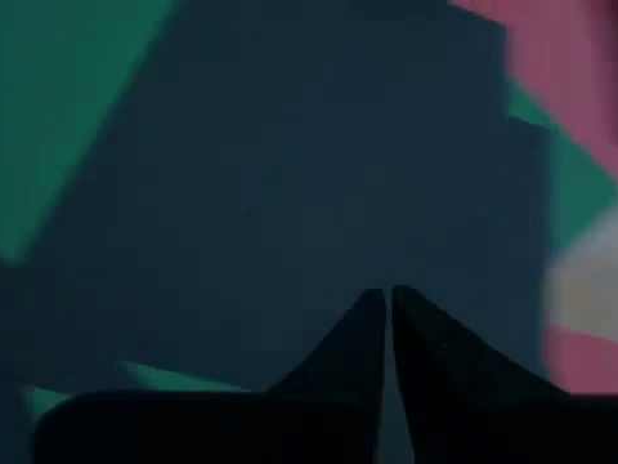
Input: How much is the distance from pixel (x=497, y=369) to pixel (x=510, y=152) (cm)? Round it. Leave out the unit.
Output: 24
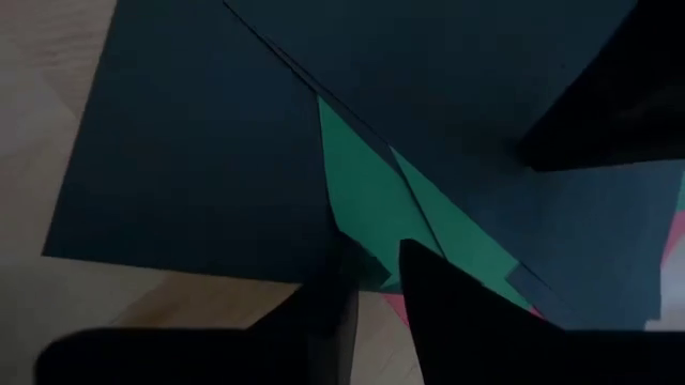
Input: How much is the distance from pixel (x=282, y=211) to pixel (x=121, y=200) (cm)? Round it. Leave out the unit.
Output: 4
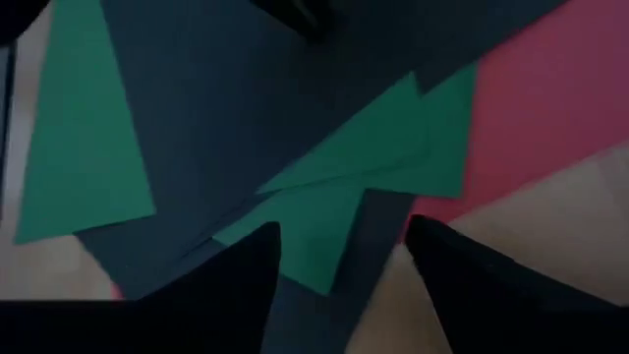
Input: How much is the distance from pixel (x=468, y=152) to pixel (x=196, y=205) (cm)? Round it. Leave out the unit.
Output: 13
